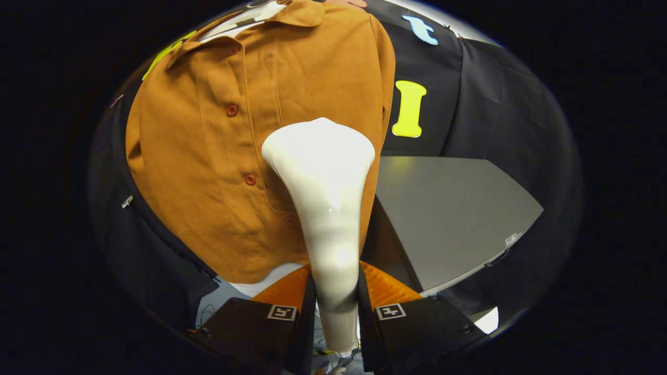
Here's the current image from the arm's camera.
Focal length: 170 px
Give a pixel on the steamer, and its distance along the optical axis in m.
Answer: <323, 208>, 0.119 m
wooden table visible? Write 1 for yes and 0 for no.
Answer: 0
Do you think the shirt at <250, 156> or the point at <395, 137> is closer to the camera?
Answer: The shirt at <250, 156>.
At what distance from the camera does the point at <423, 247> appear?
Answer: About 0.173 m.
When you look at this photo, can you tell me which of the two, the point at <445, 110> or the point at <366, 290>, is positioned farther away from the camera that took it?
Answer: The point at <445, 110>.
